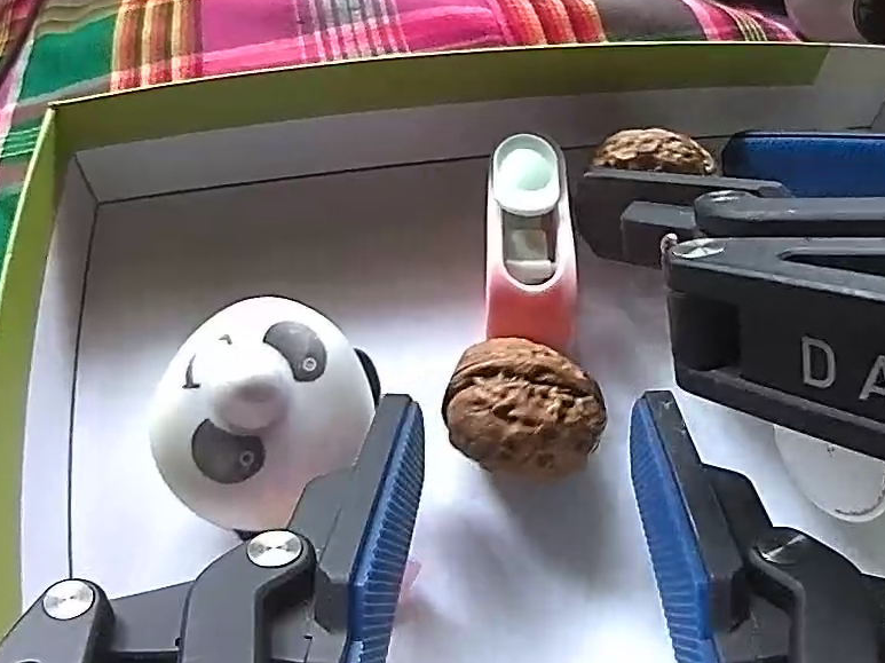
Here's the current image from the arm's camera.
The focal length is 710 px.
False or true: from the camera, it is false that the panda toy is right of the brown wrinkled walnut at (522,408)?
true
Suppose the image were accidentally flipped top-to-bottom. On which side of centre would the panda toy then be, right or left?
left
